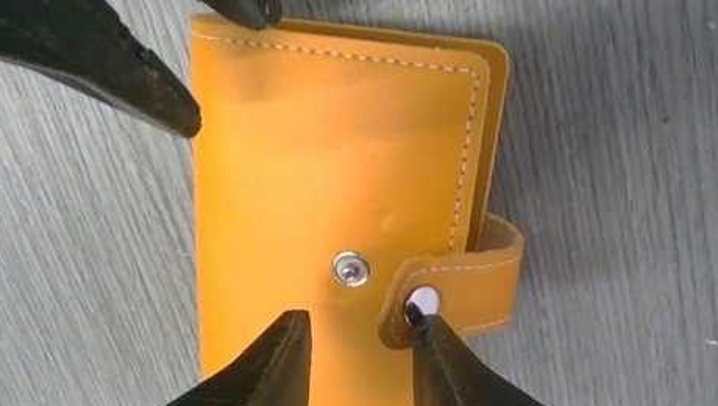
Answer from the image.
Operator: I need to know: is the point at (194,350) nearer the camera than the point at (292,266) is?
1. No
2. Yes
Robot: 1
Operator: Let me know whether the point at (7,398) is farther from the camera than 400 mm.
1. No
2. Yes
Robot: 1
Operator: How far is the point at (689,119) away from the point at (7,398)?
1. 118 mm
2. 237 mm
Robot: 2
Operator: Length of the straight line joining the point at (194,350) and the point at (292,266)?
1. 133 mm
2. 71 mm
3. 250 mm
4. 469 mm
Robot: 2
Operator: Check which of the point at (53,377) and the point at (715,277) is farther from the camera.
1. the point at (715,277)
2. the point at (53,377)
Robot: 2
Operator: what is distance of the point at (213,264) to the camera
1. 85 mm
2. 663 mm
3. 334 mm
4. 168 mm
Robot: 4
